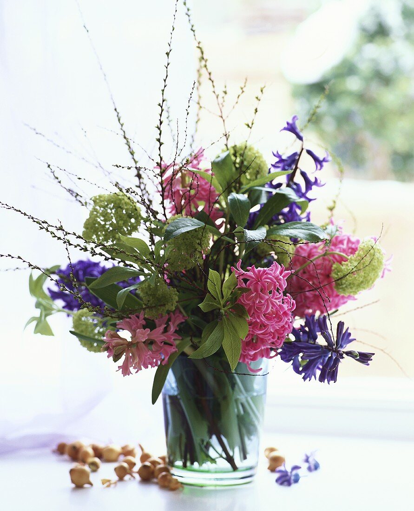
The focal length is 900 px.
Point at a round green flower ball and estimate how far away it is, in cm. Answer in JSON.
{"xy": [111, 218], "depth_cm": 126.0}
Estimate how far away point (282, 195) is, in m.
1.32
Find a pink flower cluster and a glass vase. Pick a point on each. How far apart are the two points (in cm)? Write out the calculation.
Pink flower cluster: at (265, 310), depth ≈ 117.8 cm
Glass vase: at (213, 419), depth ≈ 136.8 cm
Difference in the image plane ≈ 19.0 cm
Depth difference = 136.8 - 117.8 = 19.0 cm
Total distance = √(difference in the image plane² + depth difference²) = √(19.0² + 19.0²) = 26.9 cm
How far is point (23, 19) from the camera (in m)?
1.58
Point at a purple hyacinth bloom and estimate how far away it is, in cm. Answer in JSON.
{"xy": [318, 352], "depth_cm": 127.0}
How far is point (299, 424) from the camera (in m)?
1.83
